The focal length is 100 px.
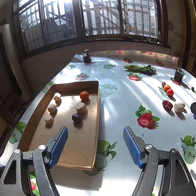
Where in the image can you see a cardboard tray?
[68,146]

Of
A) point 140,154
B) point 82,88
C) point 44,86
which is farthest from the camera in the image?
point 44,86

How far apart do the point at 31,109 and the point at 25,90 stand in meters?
1.71

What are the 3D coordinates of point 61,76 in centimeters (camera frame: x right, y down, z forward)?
(-20.0, -11.8, 49.0)

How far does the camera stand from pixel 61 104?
32.2cm

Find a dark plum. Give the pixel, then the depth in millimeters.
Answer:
(76, 117), 247 millimeters

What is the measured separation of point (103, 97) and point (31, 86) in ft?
6.62

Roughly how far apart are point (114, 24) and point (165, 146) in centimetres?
149.5

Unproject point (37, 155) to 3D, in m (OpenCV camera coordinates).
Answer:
(-0.051, 0.047, 0.058)

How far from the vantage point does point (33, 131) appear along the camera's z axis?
0.23 m

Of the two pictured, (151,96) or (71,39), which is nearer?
(151,96)

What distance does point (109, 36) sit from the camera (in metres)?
1.19

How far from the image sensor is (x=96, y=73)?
495 mm

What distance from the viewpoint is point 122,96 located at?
33.4cm

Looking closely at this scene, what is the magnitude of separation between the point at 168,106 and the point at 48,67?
171.6cm

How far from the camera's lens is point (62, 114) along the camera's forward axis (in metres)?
0.28

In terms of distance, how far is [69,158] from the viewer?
17.7 centimetres

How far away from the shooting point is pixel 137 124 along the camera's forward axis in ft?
0.78

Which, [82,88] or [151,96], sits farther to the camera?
[82,88]
